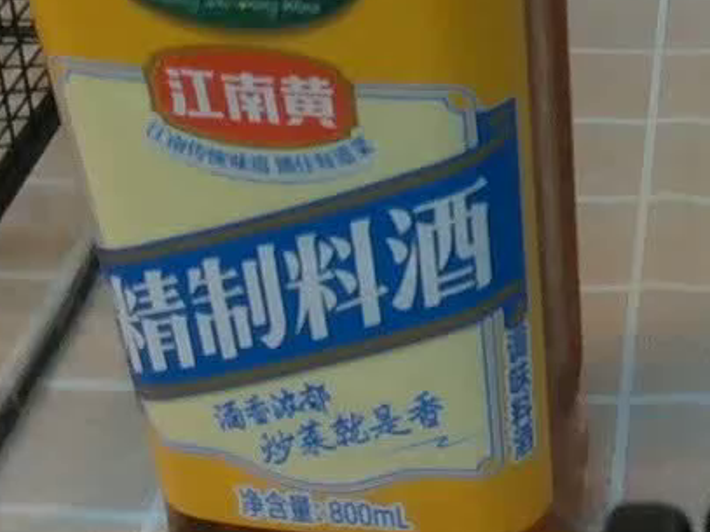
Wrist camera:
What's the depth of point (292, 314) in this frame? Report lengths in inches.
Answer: roughly 10.2 inches
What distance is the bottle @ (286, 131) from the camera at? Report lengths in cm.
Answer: roughly 23.6 centimeters
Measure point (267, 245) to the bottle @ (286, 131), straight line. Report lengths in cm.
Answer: roughly 2.3 centimeters
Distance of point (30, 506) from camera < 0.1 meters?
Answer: no
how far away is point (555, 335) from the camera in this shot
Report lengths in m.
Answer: roughly 0.276 meters
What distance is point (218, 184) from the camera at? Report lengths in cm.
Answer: roughly 24.6 centimeters
